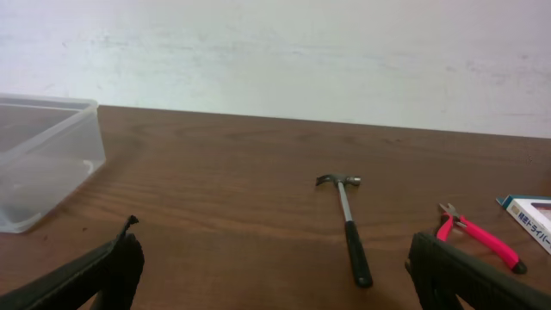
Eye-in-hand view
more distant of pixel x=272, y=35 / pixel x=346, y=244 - pixel x=272, y=35
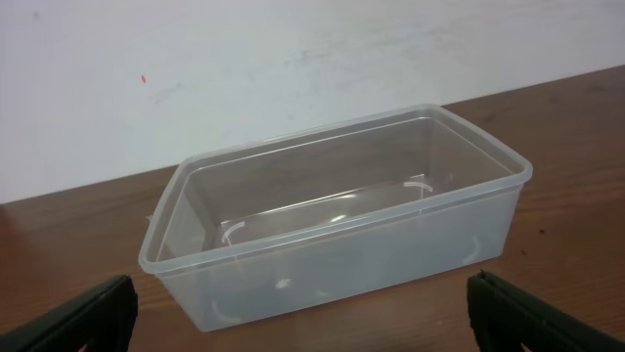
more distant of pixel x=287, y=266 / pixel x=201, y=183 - pixel x=201, y=183
